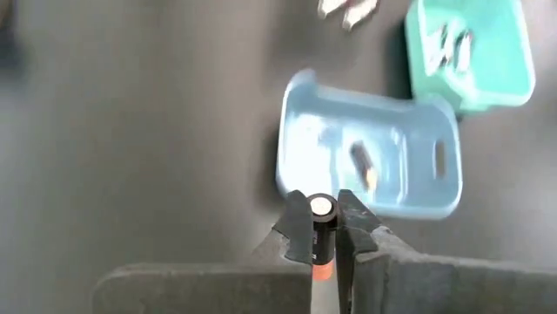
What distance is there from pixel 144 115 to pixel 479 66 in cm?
36.7

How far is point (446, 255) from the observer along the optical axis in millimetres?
275

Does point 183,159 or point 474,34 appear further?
point 474,34

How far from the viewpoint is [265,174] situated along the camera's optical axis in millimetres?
261

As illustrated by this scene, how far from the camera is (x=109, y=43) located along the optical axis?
0.869ft

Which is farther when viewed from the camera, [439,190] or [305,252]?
[439,190]

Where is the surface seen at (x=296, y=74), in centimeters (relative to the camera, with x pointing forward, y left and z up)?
(29.5, -1.5, 8.7)

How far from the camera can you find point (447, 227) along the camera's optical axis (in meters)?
0.284

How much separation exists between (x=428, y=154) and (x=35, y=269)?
32.9 cm

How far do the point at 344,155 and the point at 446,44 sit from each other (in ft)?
0.668

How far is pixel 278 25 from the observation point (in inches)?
12.10

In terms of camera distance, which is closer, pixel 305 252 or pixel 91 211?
pixel 305 252

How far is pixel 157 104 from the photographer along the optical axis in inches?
10.14

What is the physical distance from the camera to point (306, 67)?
300 mm

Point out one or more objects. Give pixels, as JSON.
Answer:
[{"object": "dark battery", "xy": [322, 235]}]

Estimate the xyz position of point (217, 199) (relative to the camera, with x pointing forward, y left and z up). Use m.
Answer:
(0.244, 0.056, -0.035)

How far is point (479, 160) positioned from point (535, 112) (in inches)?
4.97

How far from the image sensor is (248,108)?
0.274m
